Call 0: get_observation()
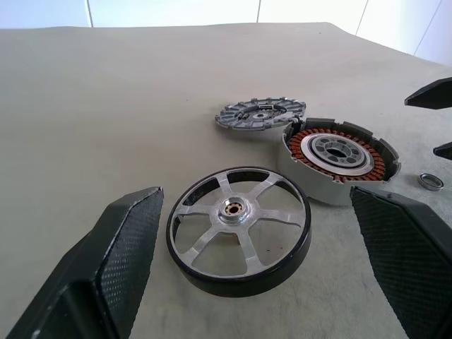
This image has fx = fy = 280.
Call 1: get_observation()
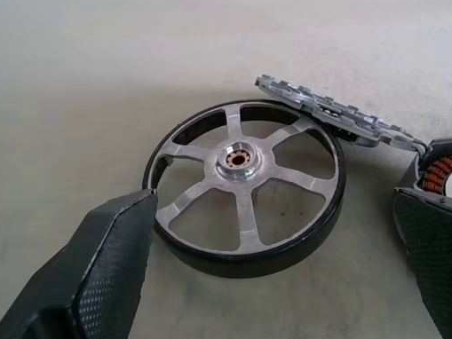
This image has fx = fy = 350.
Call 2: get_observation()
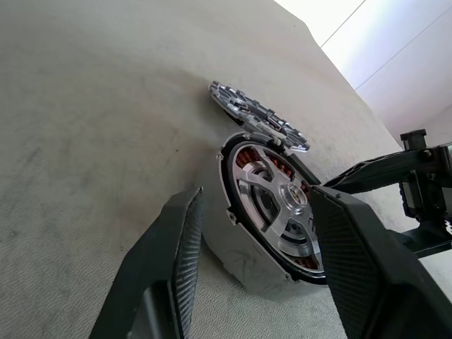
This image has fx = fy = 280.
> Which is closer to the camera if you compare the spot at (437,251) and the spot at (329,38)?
the spot at (437,251)
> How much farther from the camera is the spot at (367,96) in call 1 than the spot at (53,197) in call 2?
0.132 metres
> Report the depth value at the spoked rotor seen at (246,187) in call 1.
0.133 metres
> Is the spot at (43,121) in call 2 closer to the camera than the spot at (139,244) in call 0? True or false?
false
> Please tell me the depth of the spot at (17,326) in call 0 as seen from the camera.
0.049 metres
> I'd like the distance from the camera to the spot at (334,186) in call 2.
0.180 metres
